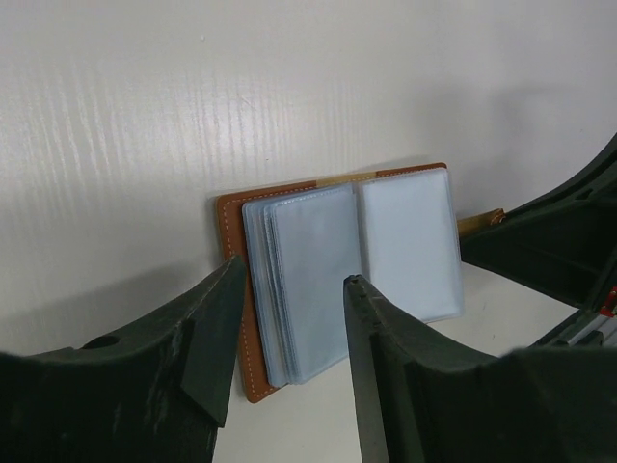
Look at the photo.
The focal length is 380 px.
**Question:** For the point at (x=150, y=317) and the point at (x=447, y=202), whose distance to the camera is larger?
**Answer:** the point at (x=447, y=202)

**Question:** For the point at (x=244, y=44) and the point at (x=75, y=73), whose distance to the camera is larger?
**Answer:** the point at (x=244, y=44)

**Question:** For the point at (x=447, y=23) and the point at (x=556, y=282), whose distance to the camera is larger?
**Answer:** the point at (x=447, y=23)

**Question:** Estimate the distance between the camera and the point at (x=369, y=251). (Unit: centimetres)
**Answer:** 21.6 cm

